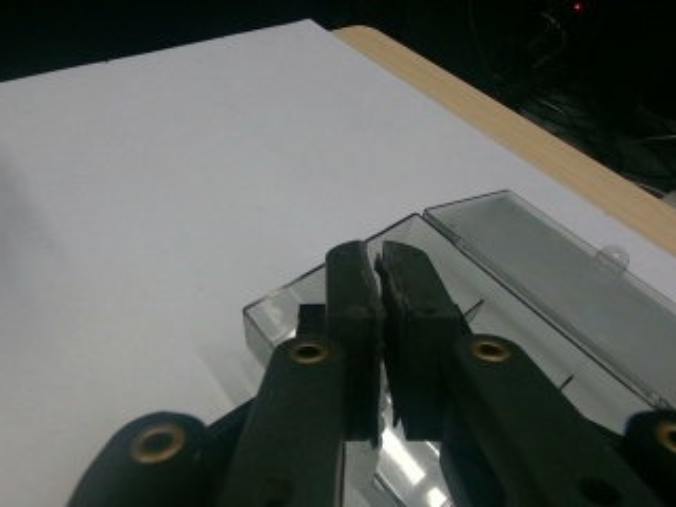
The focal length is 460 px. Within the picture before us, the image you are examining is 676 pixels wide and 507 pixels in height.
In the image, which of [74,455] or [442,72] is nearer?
[74,455]

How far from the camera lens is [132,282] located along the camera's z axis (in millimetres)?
273

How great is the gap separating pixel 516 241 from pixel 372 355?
28.1 centimetres

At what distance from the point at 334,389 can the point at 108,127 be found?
1.251 feet

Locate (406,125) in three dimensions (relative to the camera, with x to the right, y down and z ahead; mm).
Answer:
(63, -118, 423)

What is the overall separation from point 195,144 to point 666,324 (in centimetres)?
36.2

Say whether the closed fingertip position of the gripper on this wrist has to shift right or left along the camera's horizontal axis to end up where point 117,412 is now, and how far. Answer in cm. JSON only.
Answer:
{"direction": "left", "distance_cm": 11.5}

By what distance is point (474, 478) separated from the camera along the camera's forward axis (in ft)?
0.208

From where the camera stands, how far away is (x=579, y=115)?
177.3 centimetres

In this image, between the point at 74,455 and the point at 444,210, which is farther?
the point at 444,210

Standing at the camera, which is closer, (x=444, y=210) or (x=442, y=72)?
(x=444, y=210)

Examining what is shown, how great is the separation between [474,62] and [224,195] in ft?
5.091

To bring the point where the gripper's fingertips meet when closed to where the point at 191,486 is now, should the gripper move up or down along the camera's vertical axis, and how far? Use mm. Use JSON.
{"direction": "down", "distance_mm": 21}

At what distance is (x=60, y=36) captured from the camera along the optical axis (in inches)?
21.52

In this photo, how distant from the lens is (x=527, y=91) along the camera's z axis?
5.923 ft

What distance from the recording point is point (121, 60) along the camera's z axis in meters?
0.445

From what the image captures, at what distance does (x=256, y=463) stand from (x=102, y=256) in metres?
0.271

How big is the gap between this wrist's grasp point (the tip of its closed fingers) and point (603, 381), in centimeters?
17.9

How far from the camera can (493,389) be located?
6.2cm

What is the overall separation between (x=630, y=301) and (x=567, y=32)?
1.750 m

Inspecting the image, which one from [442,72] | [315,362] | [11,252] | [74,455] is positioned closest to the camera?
[315,362]

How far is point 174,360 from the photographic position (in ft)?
0.797

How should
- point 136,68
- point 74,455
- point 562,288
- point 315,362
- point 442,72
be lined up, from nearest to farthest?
point 315,362 < point 74,455 < point 562,288 < point 136,68 < point 442,72

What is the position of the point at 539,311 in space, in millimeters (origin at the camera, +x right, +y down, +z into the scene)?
(105, 30, 240)

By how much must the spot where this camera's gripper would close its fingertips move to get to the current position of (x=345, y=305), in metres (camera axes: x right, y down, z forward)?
(-0.006, 0.003, -0.031)

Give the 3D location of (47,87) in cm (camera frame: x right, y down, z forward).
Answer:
(-25.7, -14.7, 40.0)

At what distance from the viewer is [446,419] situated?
74mm
